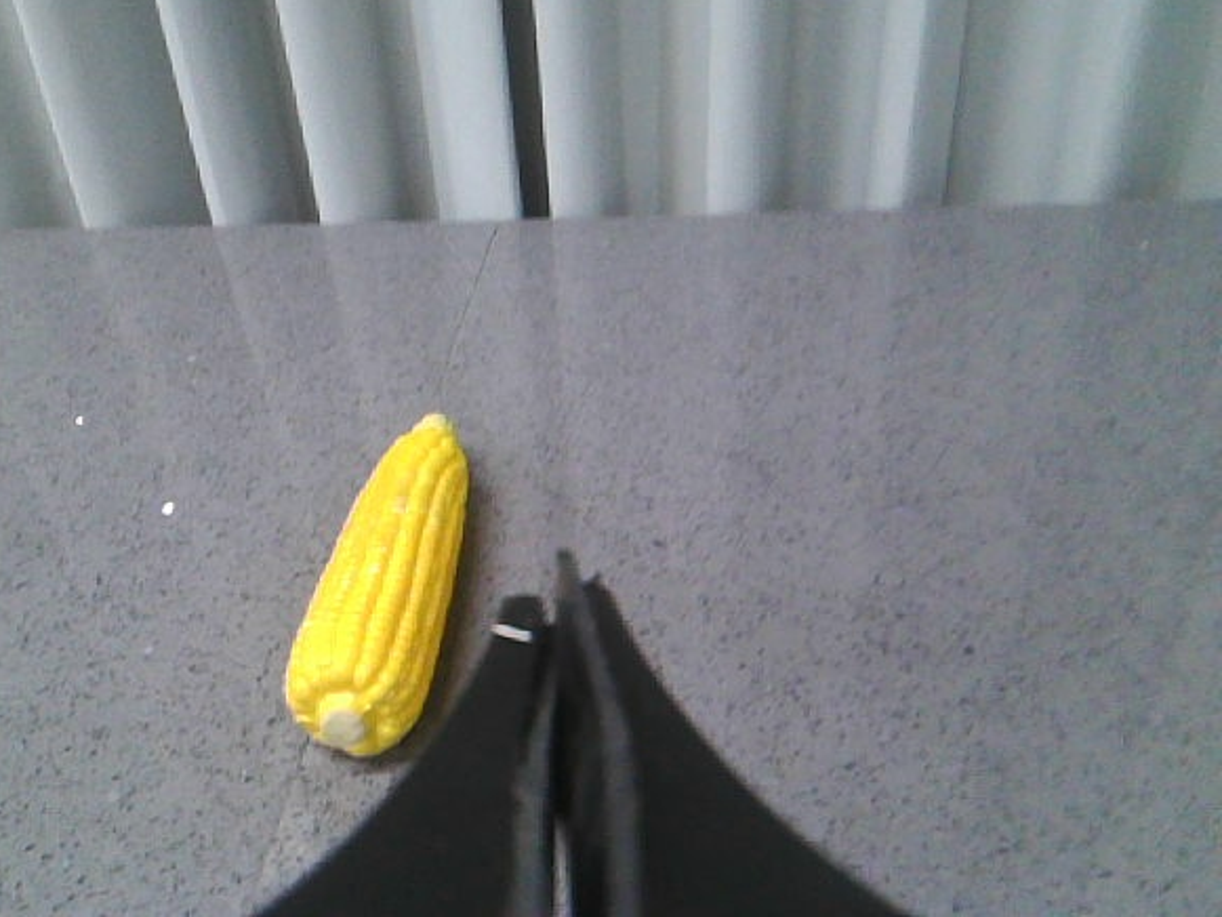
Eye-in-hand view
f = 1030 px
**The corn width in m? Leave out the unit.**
0.049

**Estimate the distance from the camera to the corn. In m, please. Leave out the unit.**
0.366

